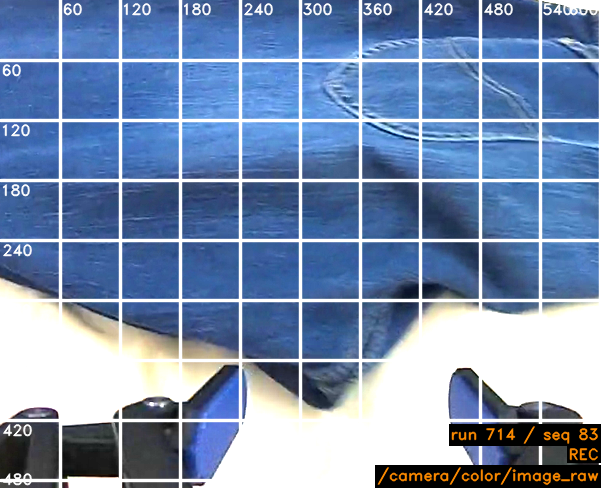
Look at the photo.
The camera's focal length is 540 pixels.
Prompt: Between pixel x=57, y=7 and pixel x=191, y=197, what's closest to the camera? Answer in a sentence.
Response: Pixel x=191, y=197 is closer.

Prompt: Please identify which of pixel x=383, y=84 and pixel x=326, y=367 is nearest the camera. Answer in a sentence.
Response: That would be pixel x=326, y=367.

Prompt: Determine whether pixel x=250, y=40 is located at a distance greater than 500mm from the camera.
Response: Nope.

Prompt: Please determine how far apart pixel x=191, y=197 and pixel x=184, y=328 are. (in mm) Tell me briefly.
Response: Best guess: 63mm.

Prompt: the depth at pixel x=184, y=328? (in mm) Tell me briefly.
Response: 191mm, roughly.

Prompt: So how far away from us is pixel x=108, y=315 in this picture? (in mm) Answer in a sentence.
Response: The depth is 202mm.

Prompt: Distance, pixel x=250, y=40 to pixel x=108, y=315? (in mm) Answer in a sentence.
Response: The distance is about 197mm.

